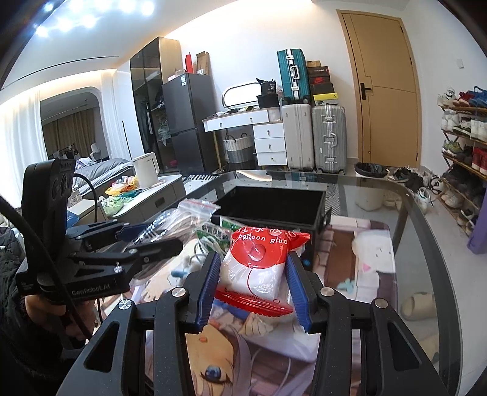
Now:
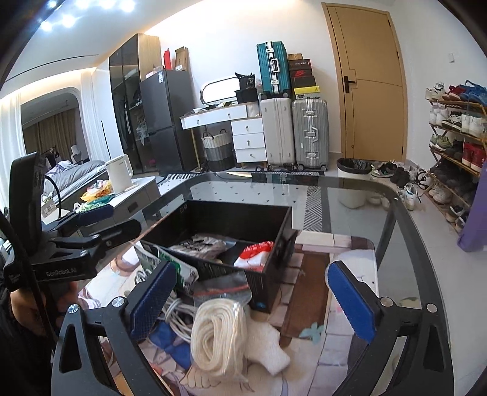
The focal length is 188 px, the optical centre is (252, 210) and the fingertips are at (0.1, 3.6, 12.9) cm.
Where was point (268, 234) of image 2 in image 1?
[309, 211]
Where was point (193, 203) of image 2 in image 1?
[241, 188]
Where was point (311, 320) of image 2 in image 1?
[345, 277]
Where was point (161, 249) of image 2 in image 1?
[226, 217]
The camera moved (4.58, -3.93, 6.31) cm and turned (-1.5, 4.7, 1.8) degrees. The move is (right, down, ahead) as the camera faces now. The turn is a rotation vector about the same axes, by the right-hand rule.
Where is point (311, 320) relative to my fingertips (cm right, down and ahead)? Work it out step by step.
Same point in image 1: (345, 277)
Lens distortion: too large to triangulate
Depth by eye ≈ 17.3 cm
Right of the camera ≈ 6.5 cm
Down from the camera ≈ 12.1 cm
Offset = (right, down, depth) - fingertips = (6.5, 12.1, 17.3) - (0.1, 3.6, 12.9) = (6.4, 8.5, 4.4) cm
Between the fingers? no
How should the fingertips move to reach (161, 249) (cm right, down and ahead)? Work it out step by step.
Same point in image 1: (226, 217)
Lens distortion: too large to triangulate
Depth by eye ≈ 19.5 cm
Right of the camera ≈ -10.6 cm
Down from the camera ≈ 4.4 cm
Offset = (right, down, depth) - fingertips = (-10.6, 4.4, 19.5) - (0.1, 3.6, 12.9) = (-10.7, 0.8, 6.6) cm
Between the fingers? no
